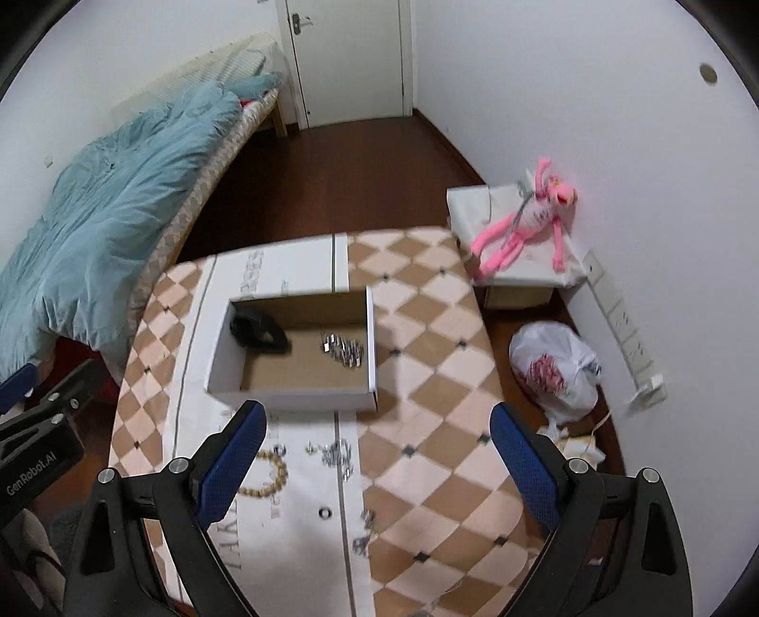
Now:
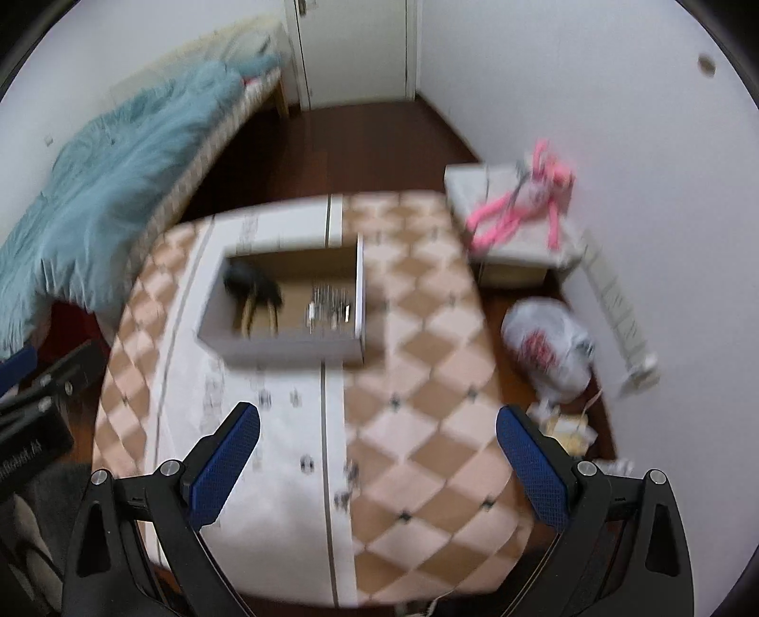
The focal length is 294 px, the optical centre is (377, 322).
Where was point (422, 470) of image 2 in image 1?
[437, 514]
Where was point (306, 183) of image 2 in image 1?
[307, 207]
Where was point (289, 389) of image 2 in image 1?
[304, 441]
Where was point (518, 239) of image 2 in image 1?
[523, 260]
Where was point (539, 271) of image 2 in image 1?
[545, 291]
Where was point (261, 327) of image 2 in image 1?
[271, 377]
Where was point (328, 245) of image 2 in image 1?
[335, 288]
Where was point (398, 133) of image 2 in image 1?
[398, 152]
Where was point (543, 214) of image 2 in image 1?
[548, 234]
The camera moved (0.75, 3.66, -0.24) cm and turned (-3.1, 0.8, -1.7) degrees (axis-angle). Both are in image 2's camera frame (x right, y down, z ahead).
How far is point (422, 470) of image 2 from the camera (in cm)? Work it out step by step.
In image 1: (437, 514)
Lens distortion: too large to triangulate
Estimated depth ≈ 25.7 cm
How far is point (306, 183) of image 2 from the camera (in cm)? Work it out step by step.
In image 1: (307, 207)
Lens distortion: too large to triangulate
Estimated depth ≈ 123.8 cm
